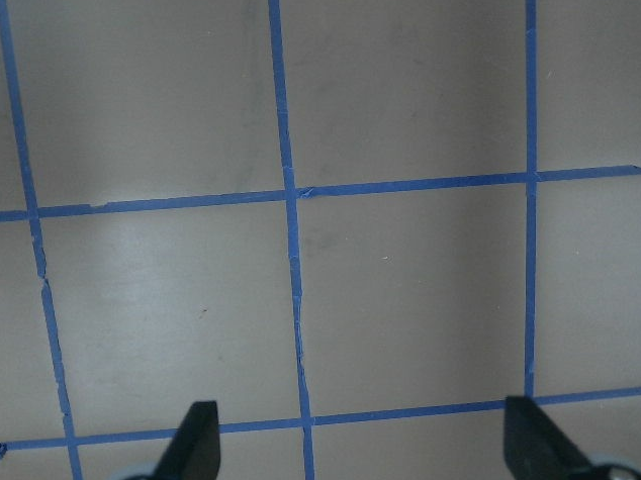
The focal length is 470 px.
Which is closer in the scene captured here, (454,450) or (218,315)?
(218,315)

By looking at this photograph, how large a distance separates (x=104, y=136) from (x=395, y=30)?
286 mm

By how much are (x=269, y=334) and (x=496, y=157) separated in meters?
0.285

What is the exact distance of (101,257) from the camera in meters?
0.453

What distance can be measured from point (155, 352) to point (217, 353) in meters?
0.062

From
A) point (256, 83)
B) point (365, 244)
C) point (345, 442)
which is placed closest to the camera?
point (256, 83)

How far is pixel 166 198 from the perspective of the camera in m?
0.447

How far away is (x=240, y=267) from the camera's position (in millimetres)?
461

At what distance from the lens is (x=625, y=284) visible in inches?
18.93

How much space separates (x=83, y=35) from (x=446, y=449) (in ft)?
1.783

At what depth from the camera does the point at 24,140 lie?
1.416 ft

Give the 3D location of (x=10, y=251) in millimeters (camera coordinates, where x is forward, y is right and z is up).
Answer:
(448, -296, -11)

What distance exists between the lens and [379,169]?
45.1 centimetres

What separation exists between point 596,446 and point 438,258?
0.927 ft

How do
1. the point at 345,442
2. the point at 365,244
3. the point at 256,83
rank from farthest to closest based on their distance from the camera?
the point at 345,442, the point at 365,244, the point at 256,83

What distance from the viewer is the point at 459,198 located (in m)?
0.459

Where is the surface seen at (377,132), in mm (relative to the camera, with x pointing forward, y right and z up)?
(445, 54, 102)

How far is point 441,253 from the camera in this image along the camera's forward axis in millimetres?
468

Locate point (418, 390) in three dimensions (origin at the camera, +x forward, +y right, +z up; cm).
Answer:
(49.1, 10.2, -15.8)

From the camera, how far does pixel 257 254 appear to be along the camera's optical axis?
46.0cm

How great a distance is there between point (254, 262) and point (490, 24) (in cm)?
31.5

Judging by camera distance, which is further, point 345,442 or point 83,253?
point 345,442

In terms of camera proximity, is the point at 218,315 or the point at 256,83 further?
the point at 218,315
